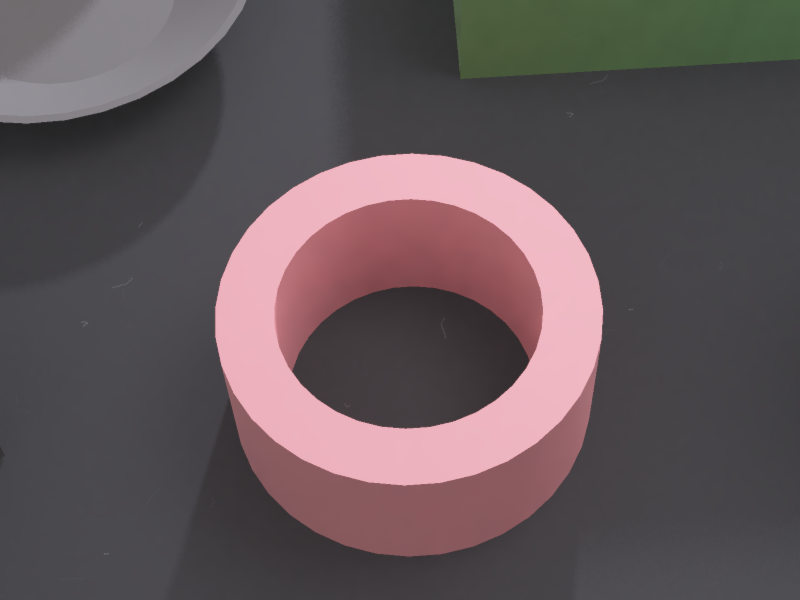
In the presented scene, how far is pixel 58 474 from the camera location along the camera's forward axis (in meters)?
0.48

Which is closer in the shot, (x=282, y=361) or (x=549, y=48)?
(x=282, y=361)

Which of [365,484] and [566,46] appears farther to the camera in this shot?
[566,46]

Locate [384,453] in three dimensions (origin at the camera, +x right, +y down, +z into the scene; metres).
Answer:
(-0.004, 0.041, 0.426)

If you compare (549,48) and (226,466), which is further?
(549,48)

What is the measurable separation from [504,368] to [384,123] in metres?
0.10

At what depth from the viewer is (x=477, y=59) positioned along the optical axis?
547 mm

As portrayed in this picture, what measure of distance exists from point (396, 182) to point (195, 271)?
0.08m

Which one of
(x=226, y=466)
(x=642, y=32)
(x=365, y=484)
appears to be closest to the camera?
(x=365, y=484)

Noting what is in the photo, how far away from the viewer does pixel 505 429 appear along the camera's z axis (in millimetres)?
429

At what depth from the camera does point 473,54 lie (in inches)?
21.44

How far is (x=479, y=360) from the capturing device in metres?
0.49

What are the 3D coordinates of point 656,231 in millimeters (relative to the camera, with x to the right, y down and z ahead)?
(84, -22, 519)

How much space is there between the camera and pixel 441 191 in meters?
0.47

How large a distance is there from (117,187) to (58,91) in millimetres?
43

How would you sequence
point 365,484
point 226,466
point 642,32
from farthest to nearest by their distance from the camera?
point 642,32 → point 226,466 → point 365,484

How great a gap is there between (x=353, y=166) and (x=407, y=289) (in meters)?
0.05

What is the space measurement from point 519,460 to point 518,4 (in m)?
0.17

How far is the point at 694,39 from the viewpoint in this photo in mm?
544

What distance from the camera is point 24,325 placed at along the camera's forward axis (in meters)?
0.51

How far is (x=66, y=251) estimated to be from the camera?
0.52 metres

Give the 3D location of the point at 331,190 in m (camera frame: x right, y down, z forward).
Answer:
(-0.020, -0.032, 0.472)

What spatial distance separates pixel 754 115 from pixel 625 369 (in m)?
0.11
